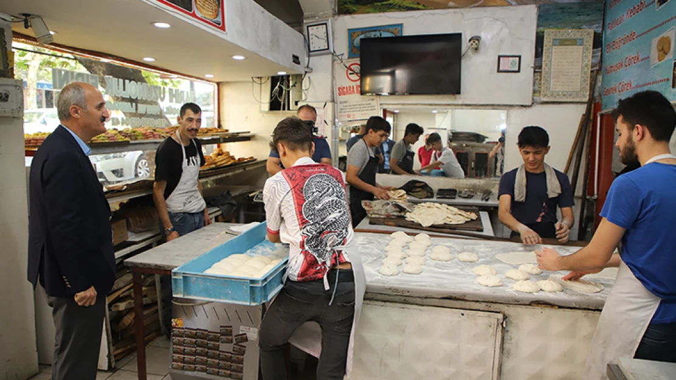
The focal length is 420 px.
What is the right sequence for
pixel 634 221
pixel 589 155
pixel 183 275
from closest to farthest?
pixel 634 221, pixel 183 275, pixel 589 155

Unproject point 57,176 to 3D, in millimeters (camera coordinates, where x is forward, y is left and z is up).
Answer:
(2078, 1376, 66)

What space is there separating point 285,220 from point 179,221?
6.42 ft

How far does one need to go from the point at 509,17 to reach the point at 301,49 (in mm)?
2661

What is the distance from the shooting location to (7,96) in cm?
270

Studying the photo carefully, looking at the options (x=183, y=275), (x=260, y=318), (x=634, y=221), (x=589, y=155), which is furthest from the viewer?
(x=589, y=155)

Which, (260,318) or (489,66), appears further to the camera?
(489,66)

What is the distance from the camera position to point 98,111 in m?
2.32

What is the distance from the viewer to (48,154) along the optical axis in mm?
2105

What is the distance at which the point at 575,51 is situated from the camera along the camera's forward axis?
5090 mm

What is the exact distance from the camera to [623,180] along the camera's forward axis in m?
1.67

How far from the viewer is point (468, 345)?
2279 millimetres

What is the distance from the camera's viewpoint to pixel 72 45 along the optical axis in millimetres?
3709

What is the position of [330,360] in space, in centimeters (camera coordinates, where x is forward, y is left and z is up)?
(212, 4, -86)

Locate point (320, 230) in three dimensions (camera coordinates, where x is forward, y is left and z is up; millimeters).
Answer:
(2014, 85, -191)

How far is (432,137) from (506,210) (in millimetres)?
2637

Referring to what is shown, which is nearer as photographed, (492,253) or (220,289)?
(220,289)

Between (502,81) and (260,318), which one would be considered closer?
(260,318)

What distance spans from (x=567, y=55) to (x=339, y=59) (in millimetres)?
2845

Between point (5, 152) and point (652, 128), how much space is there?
361cm

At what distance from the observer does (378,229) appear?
12.4ft

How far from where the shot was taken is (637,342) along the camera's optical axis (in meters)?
1.76

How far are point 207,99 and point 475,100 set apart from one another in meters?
3.73
